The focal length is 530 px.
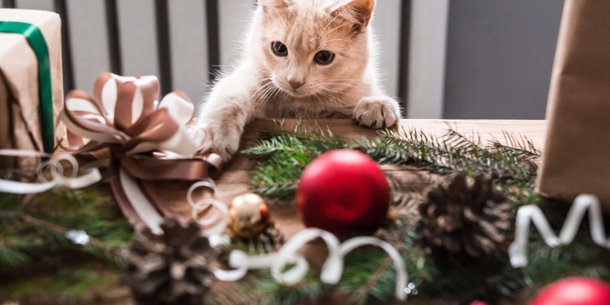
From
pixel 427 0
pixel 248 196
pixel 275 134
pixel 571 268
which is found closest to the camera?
pixel 571 268

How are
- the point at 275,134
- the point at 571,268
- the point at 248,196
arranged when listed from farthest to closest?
1. the point at 275,134
2. the point at 248,196
3. the point at 571,268

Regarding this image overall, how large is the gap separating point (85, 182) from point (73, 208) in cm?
4

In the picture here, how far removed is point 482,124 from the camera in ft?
2.70

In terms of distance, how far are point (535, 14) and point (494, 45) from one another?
14 centimetres

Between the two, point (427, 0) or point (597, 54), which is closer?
point (597, 54)

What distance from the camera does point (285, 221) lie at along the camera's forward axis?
0.56 meters

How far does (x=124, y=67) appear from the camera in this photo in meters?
1.52

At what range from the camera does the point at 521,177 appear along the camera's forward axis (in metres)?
0.60

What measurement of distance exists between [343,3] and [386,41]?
58 centimetres

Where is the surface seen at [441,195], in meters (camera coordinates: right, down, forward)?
(0.12, 0.04, 0.46)

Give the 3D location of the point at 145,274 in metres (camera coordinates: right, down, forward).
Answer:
(-0.12, 0.09, 0.39)

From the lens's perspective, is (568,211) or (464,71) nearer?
(568,211)

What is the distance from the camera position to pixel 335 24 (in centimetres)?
100

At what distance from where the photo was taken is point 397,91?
158cm

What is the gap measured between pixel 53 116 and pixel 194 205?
26cm

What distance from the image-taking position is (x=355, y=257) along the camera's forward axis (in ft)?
1.52

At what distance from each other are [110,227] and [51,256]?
0.06m

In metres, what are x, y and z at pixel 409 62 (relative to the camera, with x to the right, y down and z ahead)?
(0.31, -0.26, 1.54)

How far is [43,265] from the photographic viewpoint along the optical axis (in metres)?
0.45

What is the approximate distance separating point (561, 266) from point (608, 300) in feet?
0.35

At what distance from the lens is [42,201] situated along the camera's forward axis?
53 cm
